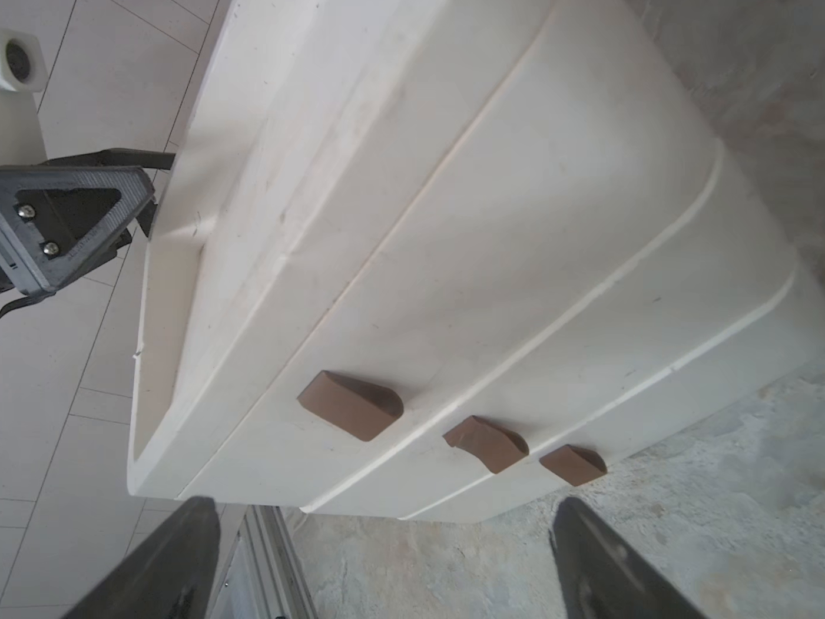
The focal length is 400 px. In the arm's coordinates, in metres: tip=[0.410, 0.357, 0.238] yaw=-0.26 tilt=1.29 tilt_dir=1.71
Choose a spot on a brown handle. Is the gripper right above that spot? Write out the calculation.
Brown handle: pixel (482, 438)
Going straight down, the gripper lands at: (726, 557)
Gap right in the picture ≈ -0.035 m
Gap up in the picture ≈ 0.038 m
Picture right, in the arm's axes = (cos(yaw), sin(yaw)) = (cos(-0.26), sin(-0.26)) = (0.966, -0.257)
Picture up, in the arm's axes = (-sin(yaw), cos(yaw)) = (0.257, 0.966)
Move = gap right · picture right + gap up · picture up = -0.035 · (0.966, -0.257) + 0.038 · (0.257, 0.966) = (-0.024, 0.046) m
New position = tip + move = (0.410, 0.357) + (-0.024, 0.046) = (0.386, 0.403) m
Length of the move = √((-0.024)² + 0.046²) = 0.052 m
Lined up (within 0.02 m)? 0.052 ≥ 0.02, so no
